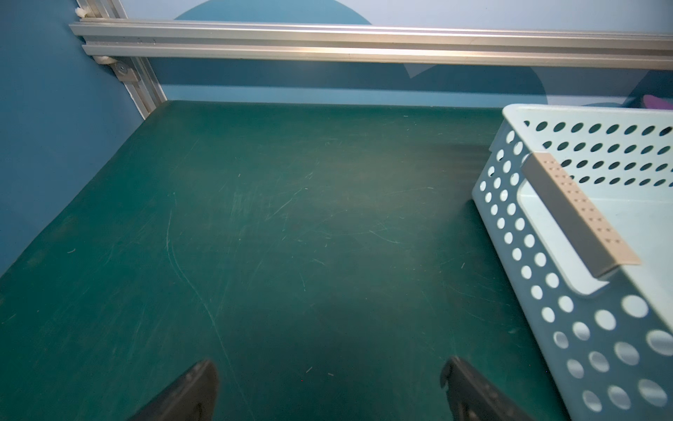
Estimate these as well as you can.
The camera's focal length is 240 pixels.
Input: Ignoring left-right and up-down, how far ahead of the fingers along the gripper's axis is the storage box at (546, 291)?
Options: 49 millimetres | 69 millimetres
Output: 49 millimetres
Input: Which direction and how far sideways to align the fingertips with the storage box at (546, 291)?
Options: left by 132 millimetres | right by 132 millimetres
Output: right by 132 millimetres
